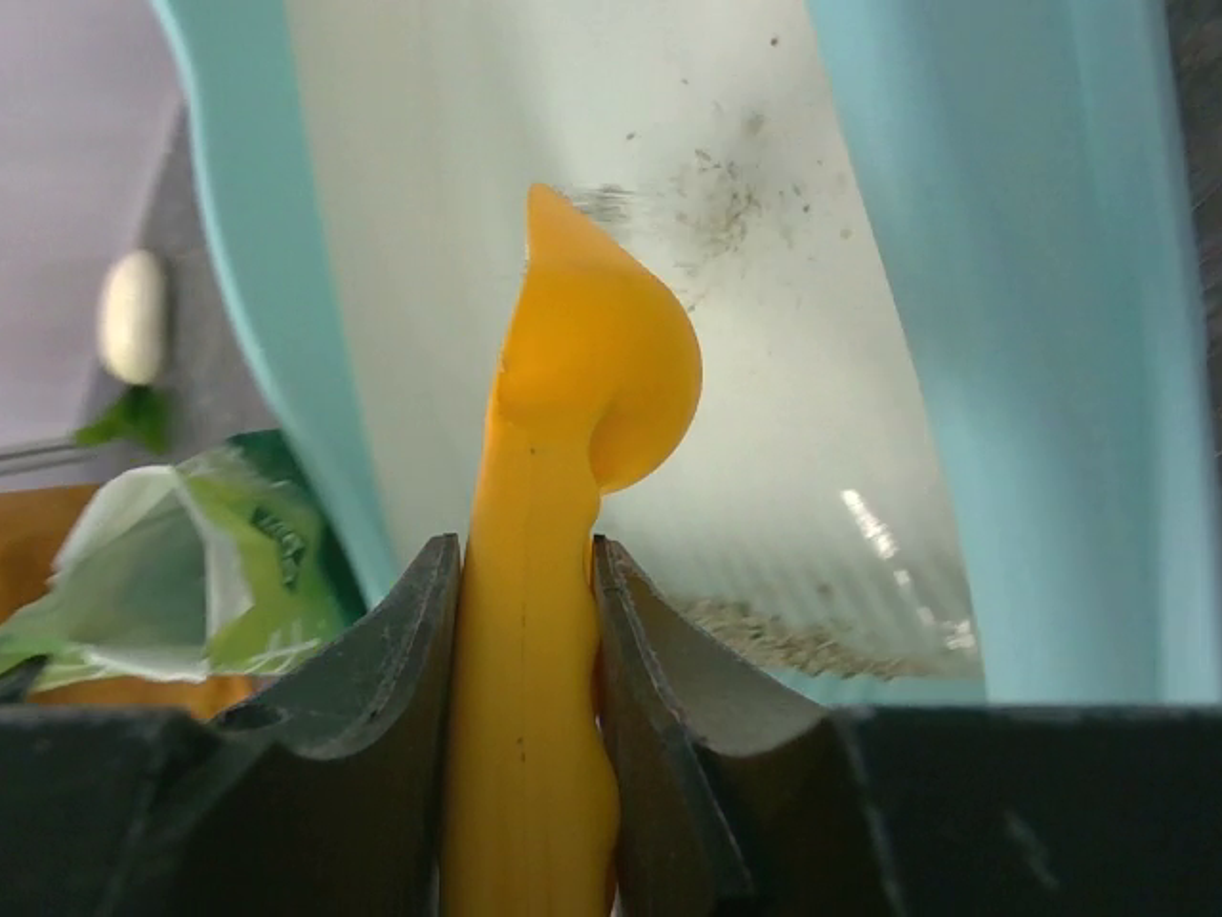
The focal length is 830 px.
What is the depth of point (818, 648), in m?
0.351
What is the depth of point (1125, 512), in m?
0.175
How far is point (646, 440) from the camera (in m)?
0.174
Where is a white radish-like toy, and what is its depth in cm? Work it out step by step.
Location: (134, 281)
Edge pixels: (132, 253), (132, 384)
Size in pixels = 384 - 253 = 131 px
Actual size ≈ 12.4 cm
Distance = focal length × actual size / size in pixels = 830 × 12.4 / 131 = 78.6 cm
